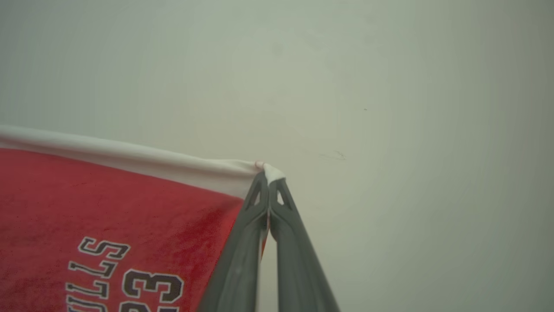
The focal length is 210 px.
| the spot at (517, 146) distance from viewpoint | 0.431 metres |
